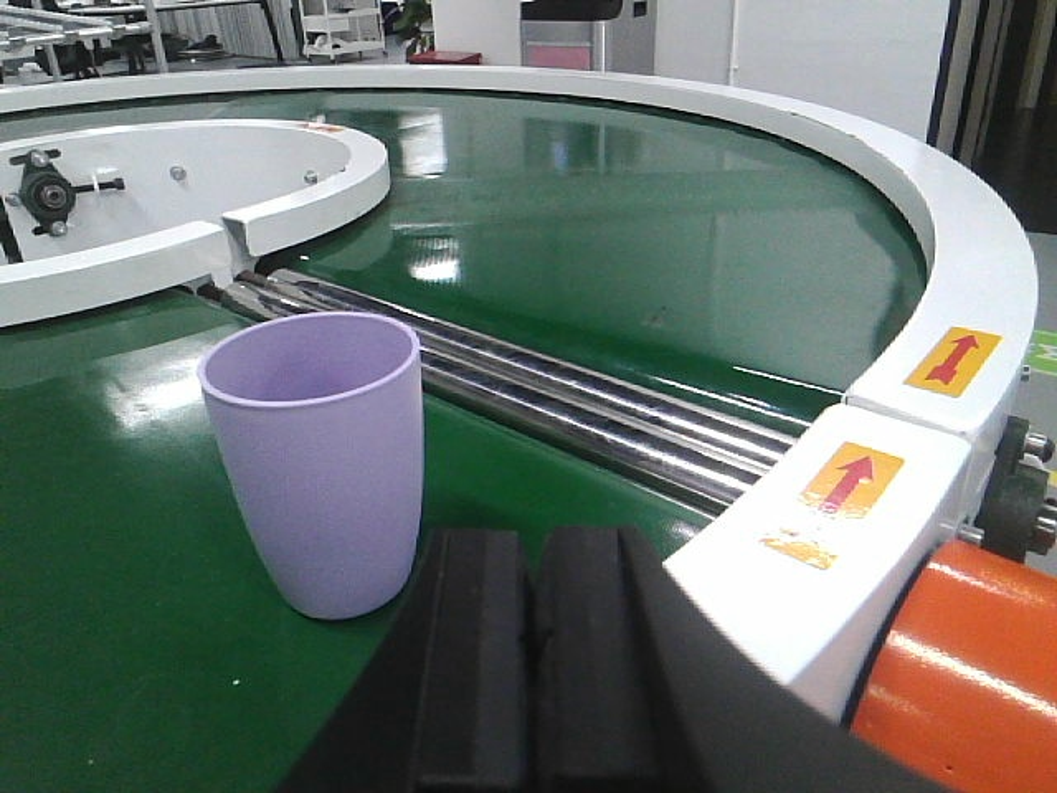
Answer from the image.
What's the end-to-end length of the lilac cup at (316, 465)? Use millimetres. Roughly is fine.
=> It measures roughly 119 mm.
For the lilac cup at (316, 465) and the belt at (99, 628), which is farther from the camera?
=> Farther: the belt
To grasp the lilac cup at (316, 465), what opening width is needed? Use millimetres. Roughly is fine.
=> Maybe 67 mm.
